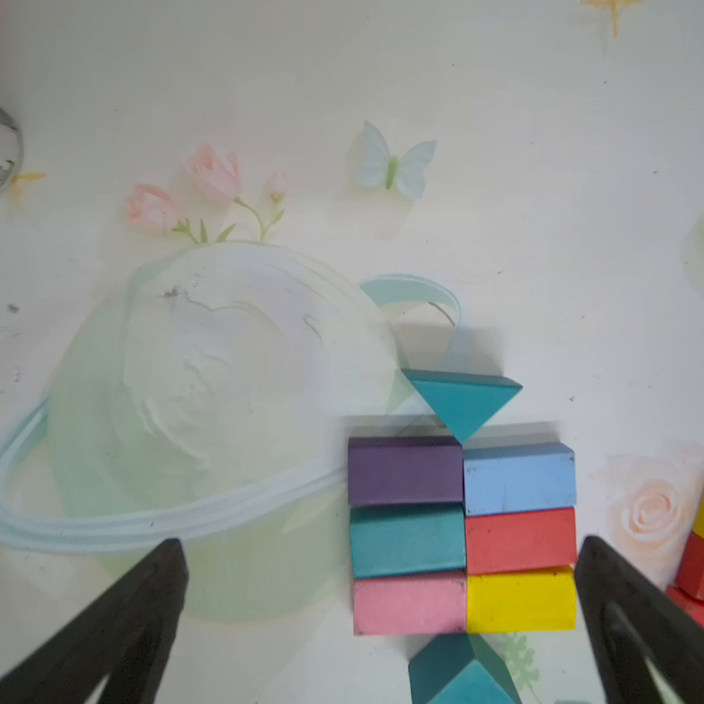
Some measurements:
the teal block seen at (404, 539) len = 0.059 meters
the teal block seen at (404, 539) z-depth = 0.206 meters
